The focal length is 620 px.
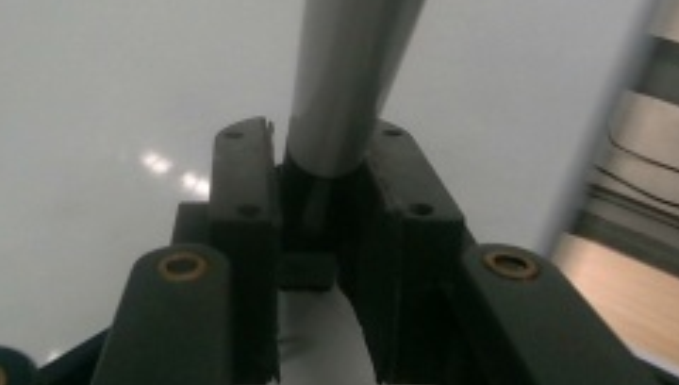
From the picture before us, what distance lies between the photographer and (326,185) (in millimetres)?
94

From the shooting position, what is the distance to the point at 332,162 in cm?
8.9

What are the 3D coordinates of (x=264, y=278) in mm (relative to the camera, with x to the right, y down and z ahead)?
(-10, 11, 80)

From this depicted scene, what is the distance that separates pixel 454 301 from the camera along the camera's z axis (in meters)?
0.08

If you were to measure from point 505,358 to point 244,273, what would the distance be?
3.2 cm

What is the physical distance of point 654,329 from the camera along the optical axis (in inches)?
13.60

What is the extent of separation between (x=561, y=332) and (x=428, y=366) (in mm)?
23

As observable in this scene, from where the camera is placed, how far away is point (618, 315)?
0.35 m

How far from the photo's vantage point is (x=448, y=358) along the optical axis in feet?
0.27

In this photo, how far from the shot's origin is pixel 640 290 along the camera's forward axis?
1.212 feet

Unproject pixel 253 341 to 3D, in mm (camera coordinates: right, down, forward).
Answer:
(-11, 19, 81)

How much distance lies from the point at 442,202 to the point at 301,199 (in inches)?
0.92

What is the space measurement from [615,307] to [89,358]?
333mm

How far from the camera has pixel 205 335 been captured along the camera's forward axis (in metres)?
0.06

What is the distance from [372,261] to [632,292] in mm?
320

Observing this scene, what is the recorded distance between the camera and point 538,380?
0.195 ft

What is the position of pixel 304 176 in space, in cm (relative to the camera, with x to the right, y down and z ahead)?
(-0.6, -0.2, 9.4)
